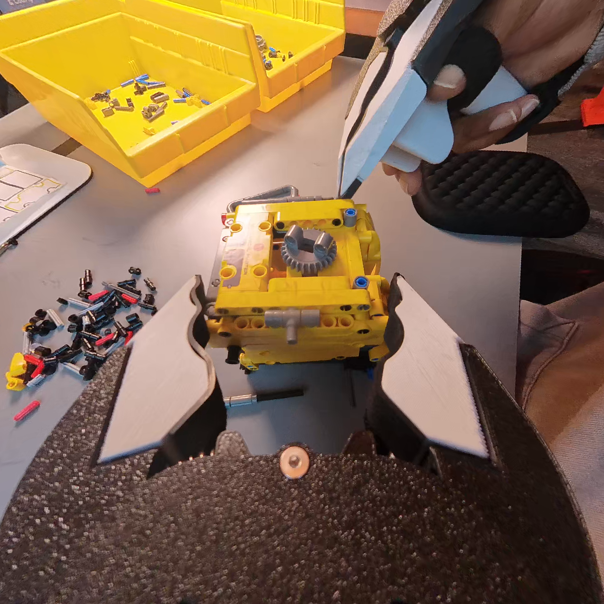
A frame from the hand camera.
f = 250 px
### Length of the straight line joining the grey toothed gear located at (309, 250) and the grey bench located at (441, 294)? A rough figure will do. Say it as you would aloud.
seventeen centimetres

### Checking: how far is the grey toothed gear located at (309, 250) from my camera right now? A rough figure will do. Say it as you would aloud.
fourteen centimetres

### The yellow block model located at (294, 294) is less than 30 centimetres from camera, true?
yes

